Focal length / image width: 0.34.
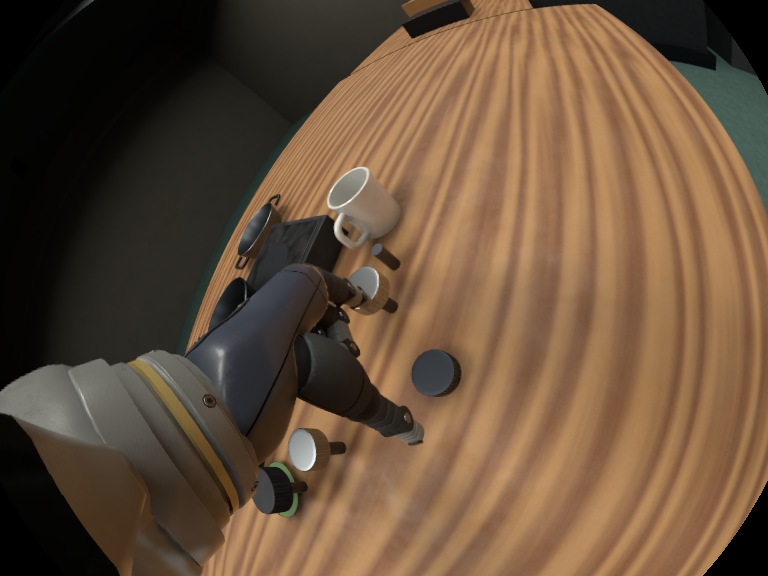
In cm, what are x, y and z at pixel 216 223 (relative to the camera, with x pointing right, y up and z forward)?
(-402.3, 154.9, 519.1)

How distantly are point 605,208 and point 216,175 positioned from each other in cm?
692.5

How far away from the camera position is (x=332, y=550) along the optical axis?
220mm

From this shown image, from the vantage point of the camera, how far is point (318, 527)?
24.8 cm

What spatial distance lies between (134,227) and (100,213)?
3.190 feet

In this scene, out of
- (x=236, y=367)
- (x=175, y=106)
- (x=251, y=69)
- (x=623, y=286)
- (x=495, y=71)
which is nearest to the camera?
(x=236, y=367)

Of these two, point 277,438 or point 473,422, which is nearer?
point 277,438

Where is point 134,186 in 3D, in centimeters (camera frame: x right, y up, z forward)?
(-542.8, 220.8, 343.9)

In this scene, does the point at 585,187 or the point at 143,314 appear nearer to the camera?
the point at 585,187

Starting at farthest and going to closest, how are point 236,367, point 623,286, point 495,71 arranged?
point 495,71
point 623,286
point 236,367

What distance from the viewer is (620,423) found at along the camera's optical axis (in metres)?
0.135

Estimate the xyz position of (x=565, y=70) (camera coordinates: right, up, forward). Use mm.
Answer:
(378, 454, 305)

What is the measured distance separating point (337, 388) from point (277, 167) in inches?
47.60

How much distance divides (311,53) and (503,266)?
246.58 inches

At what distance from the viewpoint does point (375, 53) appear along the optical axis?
140.8 cm

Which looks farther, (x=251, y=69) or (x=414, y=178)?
(x=251, y=69)

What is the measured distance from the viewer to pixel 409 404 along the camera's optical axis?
267 mm

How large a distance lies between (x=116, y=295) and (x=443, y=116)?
6.636 metres

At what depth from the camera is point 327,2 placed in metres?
2.486

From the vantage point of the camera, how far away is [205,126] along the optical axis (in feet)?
14.393

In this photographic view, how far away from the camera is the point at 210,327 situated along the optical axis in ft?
1.461

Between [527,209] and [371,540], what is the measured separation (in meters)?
0.449

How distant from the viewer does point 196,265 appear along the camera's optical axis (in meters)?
4.945
